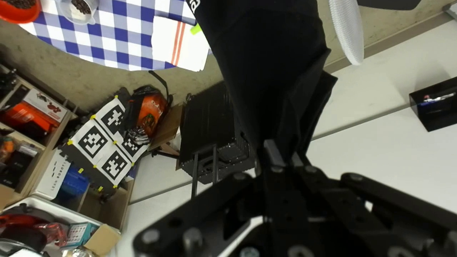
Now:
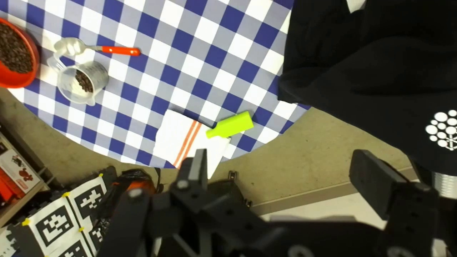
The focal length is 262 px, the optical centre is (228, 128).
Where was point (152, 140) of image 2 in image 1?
[149, 46]
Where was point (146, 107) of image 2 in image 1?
[136, 18]
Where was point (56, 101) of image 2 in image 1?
[62, 28]
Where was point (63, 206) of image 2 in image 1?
[94, 126]
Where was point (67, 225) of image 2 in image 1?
[102, 141]
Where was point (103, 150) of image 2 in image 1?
[112, 63]
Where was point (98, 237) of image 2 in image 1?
[130, 146]
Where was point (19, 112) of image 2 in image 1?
[25, 54]
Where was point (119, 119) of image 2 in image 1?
[117, 33]
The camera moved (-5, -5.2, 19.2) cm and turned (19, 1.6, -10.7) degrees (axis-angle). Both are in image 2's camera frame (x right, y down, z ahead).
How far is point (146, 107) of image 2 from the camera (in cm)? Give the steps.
Match in image 1: (136, 18)
Lens distortion: small
With the camera's turn undone = (136, 18) rotated by (-19, -1.6, 10.7) degrees = (149, 96)
Shift in y = 96 - 107 = -11 px
Pixels from centre = 96 - 128 = -32 px
Depth = (focal length * move down - pixels from centre * move ahead) / shift = (262 * (-5.2) - (-32) * 19.2) / (-11) = (-1362.4 - (-614.4)) / (-11) = -748 / (-11) = 68.0 cm
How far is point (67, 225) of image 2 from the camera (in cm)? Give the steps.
Match in image 1: (102, 141)
Lens distortion: small
With the camera's turn undone = (102, 141) rotated by (-19, -1.6, 10.7) degrees = (76, 206)
Shift in y = 206 - 225 = -19 px
Pixels from centre = 206 - 128 = 78 px
Depth = (focal length * move down - pixels from centre * move ahead) / shift = (262 * (-5.2) - 78 * 19.2) / (-19) = (-1362.4 - 1497.6) / (-19) = -2860 / (-19) = 150.5 cm
